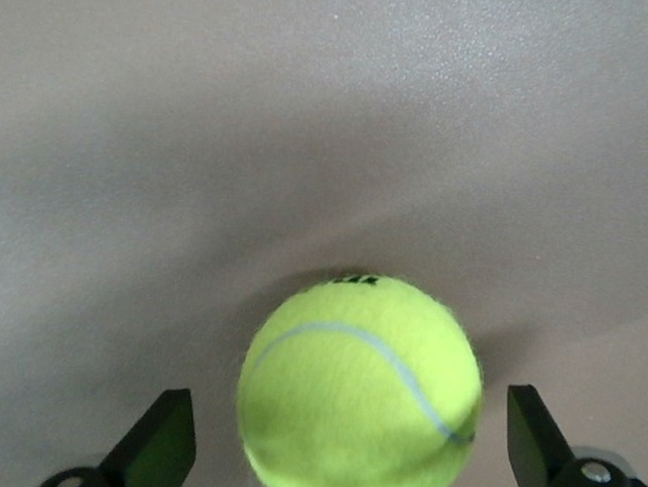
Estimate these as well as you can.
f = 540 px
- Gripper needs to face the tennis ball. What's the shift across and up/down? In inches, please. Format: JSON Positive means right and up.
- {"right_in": 0.2, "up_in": 0.9}
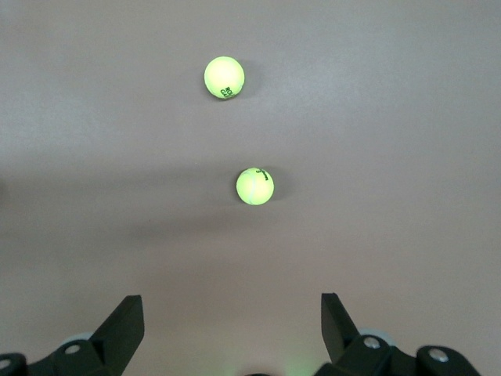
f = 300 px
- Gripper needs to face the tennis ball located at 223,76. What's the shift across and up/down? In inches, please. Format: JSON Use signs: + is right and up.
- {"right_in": -1.3, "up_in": 7.9}
